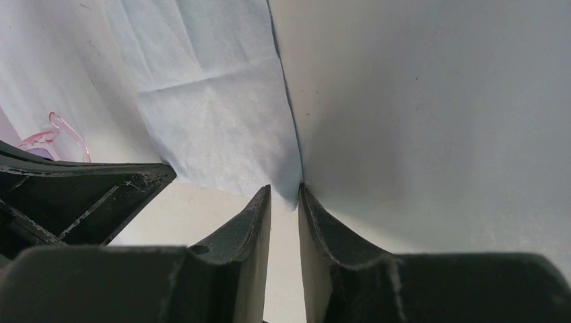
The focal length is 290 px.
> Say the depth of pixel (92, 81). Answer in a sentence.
Pixel (92, 81) appears at a camera distance of 253 mm.
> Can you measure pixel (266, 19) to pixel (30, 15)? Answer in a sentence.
Between pixel (266, 19) and pixel (30, 15), the distance is 295 mm.
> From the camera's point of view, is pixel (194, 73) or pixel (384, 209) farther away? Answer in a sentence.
Of pixel (384, 209) and pixel (194, 73), the camera is farther from pixel (194, 73).
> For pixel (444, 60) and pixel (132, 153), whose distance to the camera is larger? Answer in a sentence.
Between pixel (444, 60) and pixel (132, 153), the object deeper in the scene is pixel (132, 153).
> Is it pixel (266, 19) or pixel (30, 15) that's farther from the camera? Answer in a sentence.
Of pixel (266, 19) and pixel (30, 15), the one sitting further away is pixel (30, 15).
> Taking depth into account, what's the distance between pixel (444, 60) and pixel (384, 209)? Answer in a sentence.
As the crow flies, pixel (444, 60) to pixel (384, 209) is 64 mm.
